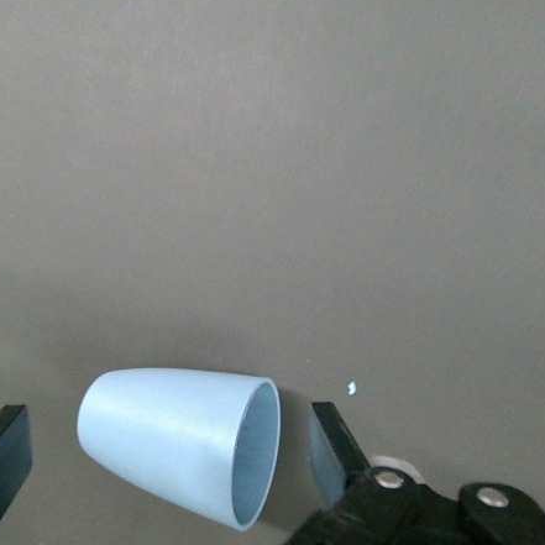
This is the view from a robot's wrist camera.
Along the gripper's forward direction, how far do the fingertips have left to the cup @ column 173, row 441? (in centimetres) 7.7 cm from the fingertips.
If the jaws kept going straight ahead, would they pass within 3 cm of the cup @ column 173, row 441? nope
